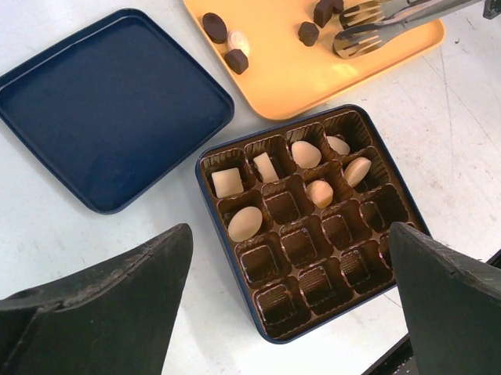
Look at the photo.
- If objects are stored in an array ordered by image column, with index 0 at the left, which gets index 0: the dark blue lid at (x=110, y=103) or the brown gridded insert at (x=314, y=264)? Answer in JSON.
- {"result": "the dark blue lid"}
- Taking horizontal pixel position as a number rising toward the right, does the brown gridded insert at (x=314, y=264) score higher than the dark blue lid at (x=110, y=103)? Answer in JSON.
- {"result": "yes"}
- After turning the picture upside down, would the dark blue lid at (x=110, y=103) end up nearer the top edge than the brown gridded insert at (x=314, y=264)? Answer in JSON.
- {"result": "no"}
